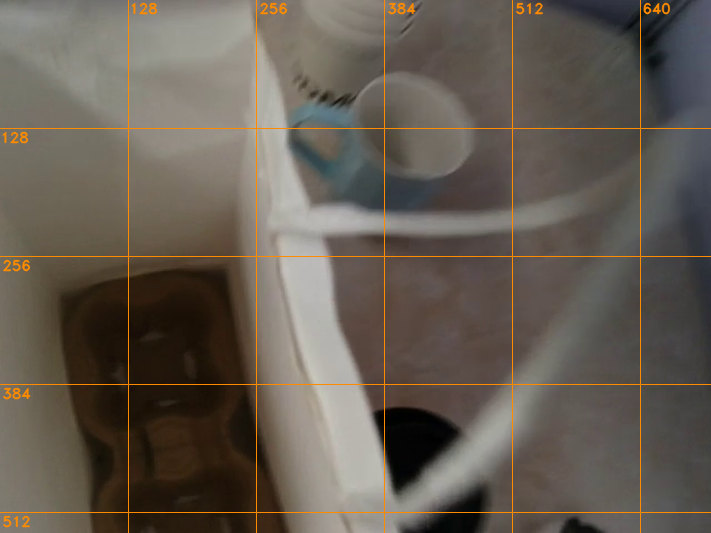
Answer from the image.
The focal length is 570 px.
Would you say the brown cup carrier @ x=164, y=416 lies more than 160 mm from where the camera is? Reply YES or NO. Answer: YES.
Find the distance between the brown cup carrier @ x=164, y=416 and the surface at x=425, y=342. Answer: 200 mm.
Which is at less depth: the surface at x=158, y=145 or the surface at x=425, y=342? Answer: The surface at x=158, y=145.
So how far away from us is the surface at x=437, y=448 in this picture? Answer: 276 mm.
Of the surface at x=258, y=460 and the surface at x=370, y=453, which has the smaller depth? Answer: The surface at x=370, y=453.
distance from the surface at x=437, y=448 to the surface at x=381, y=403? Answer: 128 mm.
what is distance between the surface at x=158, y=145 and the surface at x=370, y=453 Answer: 158 mm.
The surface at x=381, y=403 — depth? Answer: 402 mm.
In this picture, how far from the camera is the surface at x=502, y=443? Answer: 414 mm.
